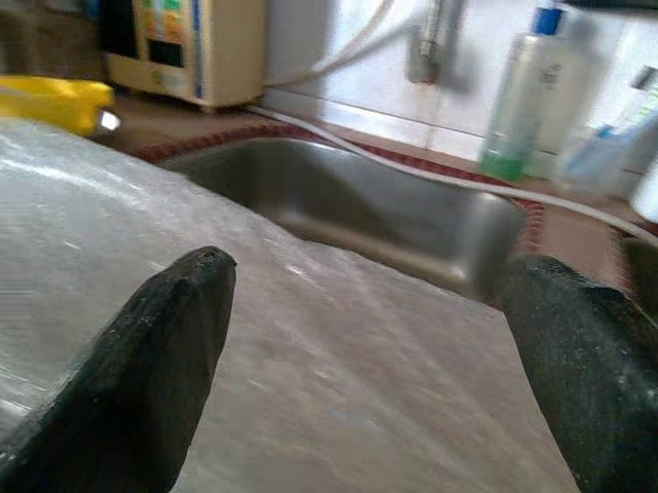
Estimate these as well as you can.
### Depth reading at the spot at (189, 158)? Answer in centimetres. Reply in plain English.
51.3 cm.

### Out of the spot at (382, 382) and the spot at (622, 259), which is closer in? Reply in plain English.
Pretty sure it's the spot at (382, 382).

### Find the depth of the spot at (517, 76). Answer in centimetres. Reply in plain English.
Approximately 48.8 cm.

